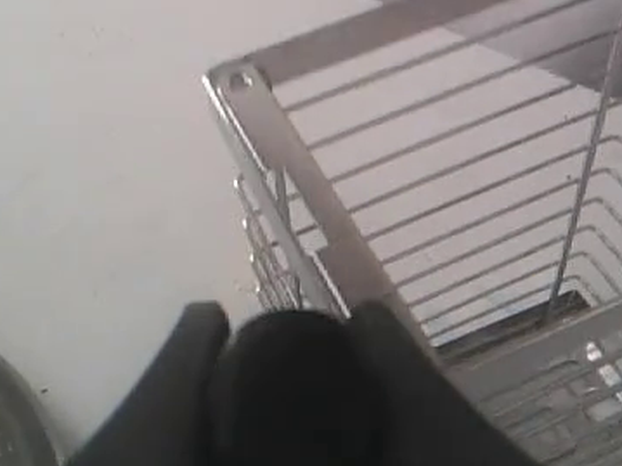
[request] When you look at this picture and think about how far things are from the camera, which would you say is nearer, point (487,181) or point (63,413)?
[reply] point (63,413)
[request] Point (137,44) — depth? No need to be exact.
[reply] 52 centimetres
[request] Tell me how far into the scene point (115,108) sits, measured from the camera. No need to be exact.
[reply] 49 centimetres
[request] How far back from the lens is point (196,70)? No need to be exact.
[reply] 51 centimetres
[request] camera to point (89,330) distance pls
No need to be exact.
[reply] 40 centimetres
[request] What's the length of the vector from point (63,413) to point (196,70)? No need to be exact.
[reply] 23 centimetres
